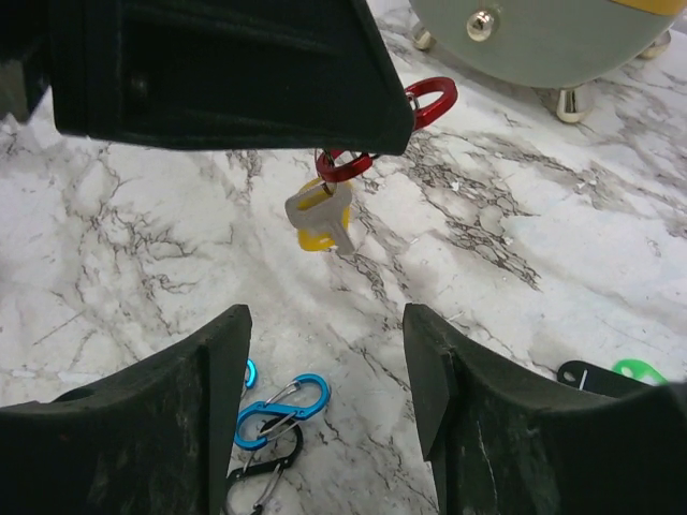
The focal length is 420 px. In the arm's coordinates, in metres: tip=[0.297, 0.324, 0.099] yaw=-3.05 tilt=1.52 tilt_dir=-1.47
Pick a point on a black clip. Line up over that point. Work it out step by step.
Black clip: pixel (258, 472)
Where the gripper would land: (339, 394)
Gap right in the picture ≈ -0.038 m
Gap up in the picture ≈ -0.037 m
Picture right, in the arm's axes = (cos(yaw), sin(yaw)) = (cos(-3.05), sin(-3.05)) = (-0.996, -0.091)
Picture up, in the arm's axes = (-sin(yaw), cos(yaw)) = (0.091, -0.996)
Move = gap right · picture right + gap up · picture up = -0.038 · (-0.996, -0.091) + (-0.037) · (0.091, -0.996) = (0.034, 0.040) m
Target = tip + move = (0.297, 0.324) + (0.034, 0.040) = (0.331, 0.364) m
Distance to move = √(0.034² + 0.040²) = 0.052 m
Lined up before the move (within 0.02 m)? 0.052 ≥ 0.02, so no
